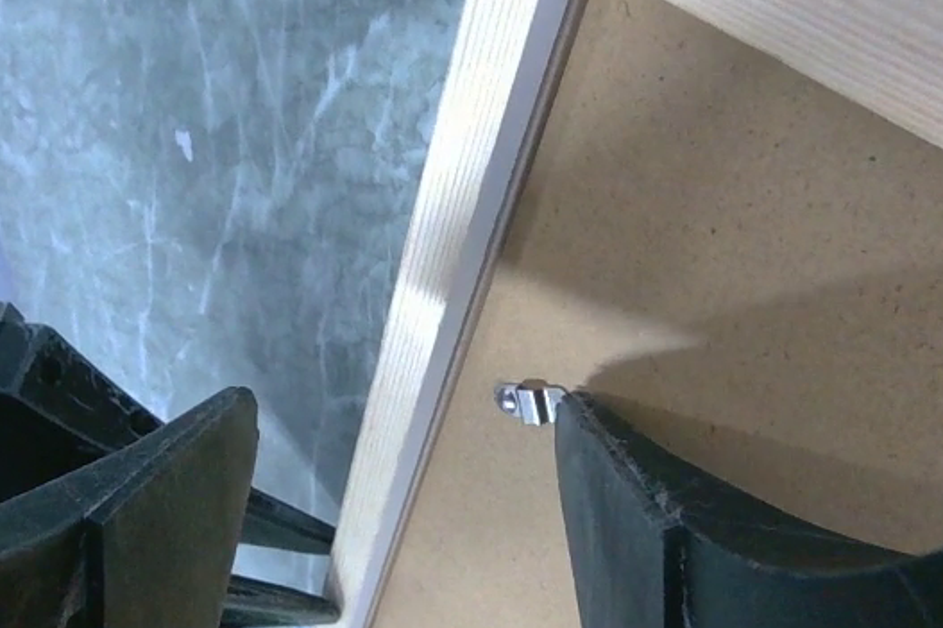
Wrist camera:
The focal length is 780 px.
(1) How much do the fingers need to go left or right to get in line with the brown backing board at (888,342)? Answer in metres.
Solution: Maybe 0.070 metres right.
